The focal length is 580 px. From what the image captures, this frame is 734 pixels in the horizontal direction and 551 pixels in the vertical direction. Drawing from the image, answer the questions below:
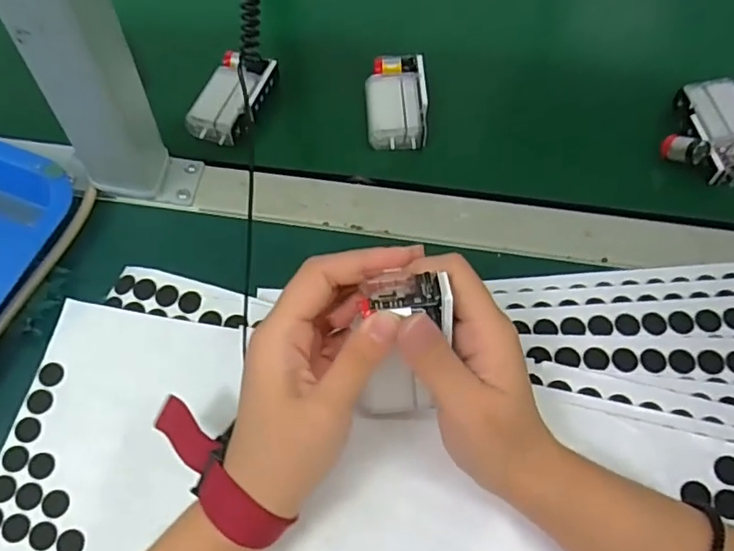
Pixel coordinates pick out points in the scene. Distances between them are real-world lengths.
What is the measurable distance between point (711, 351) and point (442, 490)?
189mm

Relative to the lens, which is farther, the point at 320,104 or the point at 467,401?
the point at 320,104

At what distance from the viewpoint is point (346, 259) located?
248 mm

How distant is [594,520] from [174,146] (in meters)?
0.356

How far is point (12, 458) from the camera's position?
0.313m

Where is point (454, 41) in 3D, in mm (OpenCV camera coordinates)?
(107, -290, 739)

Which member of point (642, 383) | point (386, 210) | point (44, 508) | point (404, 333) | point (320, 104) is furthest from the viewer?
point (320, 104)

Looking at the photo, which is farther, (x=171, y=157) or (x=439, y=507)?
(x=171, y=157)

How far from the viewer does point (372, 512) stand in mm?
292

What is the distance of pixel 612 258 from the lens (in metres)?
0.397

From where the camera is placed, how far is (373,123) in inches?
16.73

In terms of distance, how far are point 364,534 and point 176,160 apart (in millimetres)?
286

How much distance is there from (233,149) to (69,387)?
204 millimetres

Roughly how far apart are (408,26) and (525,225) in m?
0.463

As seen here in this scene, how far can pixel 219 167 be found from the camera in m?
0.415

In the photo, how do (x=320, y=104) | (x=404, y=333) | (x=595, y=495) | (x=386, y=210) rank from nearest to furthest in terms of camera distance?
1. (x=404, y=333)
2. (x=595, y=495)
3. (x=386, y=210)
4. (x=320, y=104)

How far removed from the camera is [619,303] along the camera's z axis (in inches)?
14.80

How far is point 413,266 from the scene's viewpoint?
0.252m

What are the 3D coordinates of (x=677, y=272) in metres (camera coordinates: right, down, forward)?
(0.200, -0.001, 0.391)

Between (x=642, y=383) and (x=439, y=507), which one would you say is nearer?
(x=439, y=507)

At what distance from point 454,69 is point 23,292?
1.901ft

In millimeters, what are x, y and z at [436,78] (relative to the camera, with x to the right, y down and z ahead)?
(87, -252, 762)

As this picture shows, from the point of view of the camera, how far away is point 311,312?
0.796ft
